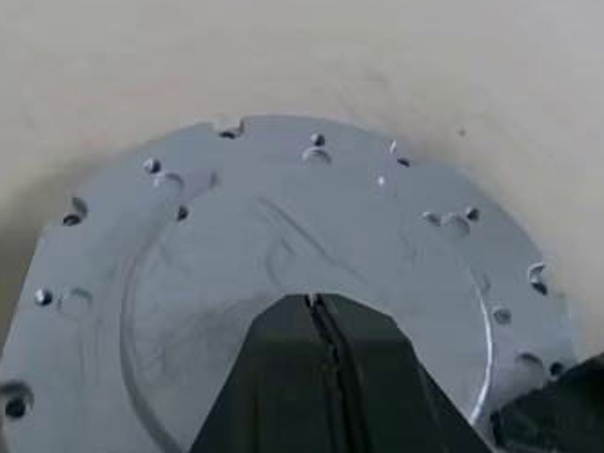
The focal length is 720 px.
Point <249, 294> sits 111 millimeters from the camera.
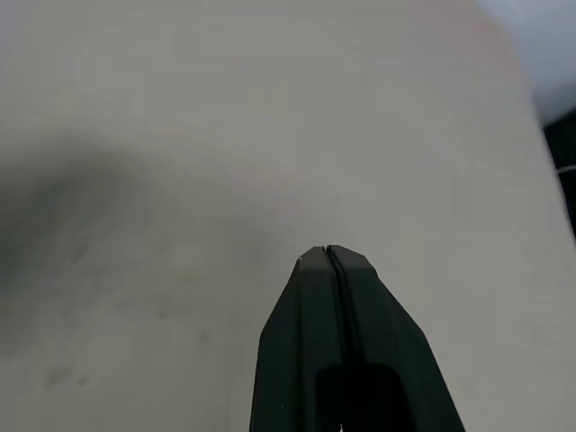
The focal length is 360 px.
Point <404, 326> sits 65 millimeters from the camera.
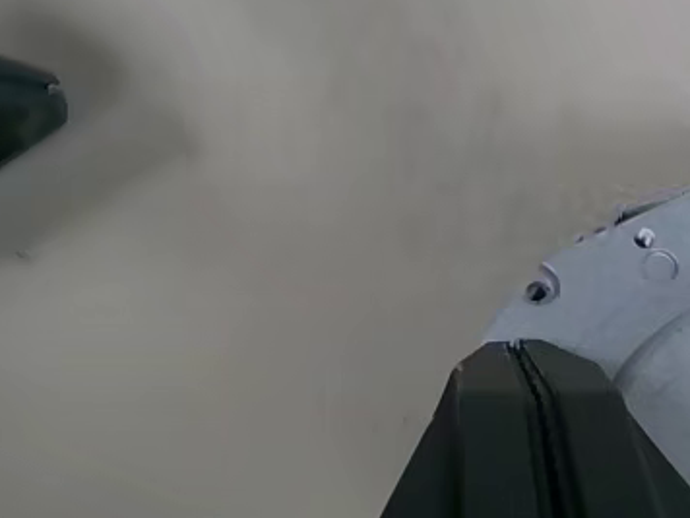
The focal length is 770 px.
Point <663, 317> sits 95 millimeters from the camera.
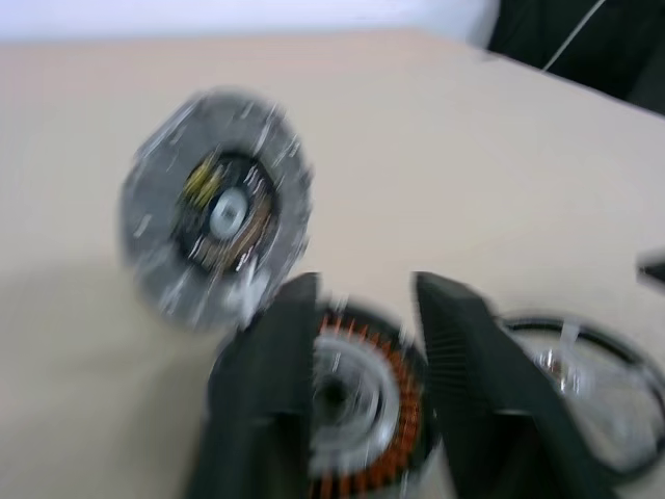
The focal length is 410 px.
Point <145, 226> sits 112 millimeters from the camera.
